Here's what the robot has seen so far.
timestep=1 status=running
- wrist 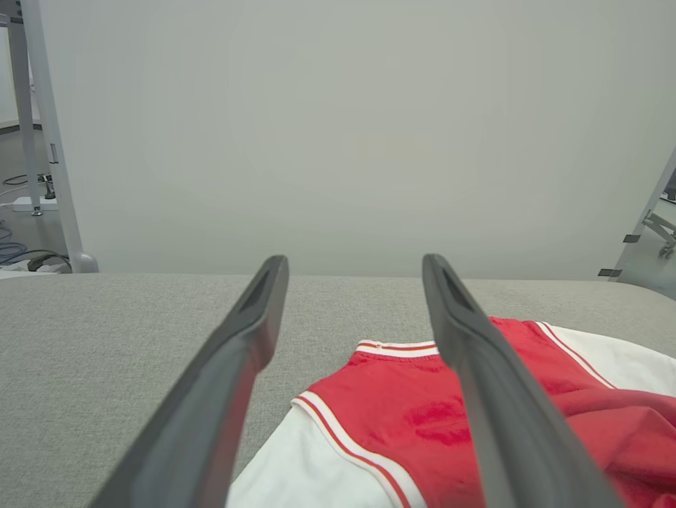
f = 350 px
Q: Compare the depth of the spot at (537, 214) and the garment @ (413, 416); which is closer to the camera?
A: the garment @ (413, 416)
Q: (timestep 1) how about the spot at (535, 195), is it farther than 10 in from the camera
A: yep
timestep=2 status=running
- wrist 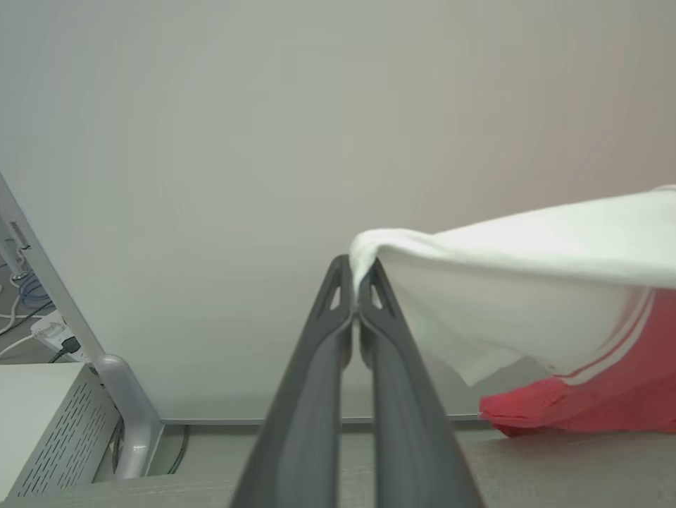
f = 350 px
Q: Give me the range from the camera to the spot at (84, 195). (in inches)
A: 12.4 in
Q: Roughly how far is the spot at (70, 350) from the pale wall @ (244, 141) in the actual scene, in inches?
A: 28.3 in
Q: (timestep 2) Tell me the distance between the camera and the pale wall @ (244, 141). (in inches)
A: 11.1 in
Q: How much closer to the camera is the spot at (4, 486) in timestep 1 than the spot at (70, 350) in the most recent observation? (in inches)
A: 20.4 in
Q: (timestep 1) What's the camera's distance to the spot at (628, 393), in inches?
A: 10.4 in
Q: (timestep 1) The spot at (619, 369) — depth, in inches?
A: 13.9 in
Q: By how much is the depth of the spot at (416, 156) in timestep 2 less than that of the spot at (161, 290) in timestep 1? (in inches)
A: 4.6 in
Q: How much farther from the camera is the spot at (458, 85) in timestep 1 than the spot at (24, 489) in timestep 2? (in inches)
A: 6.4 in
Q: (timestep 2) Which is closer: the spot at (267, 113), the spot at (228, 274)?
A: the spot at (267, 113)
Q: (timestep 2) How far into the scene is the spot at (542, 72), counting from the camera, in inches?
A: 9.7 in
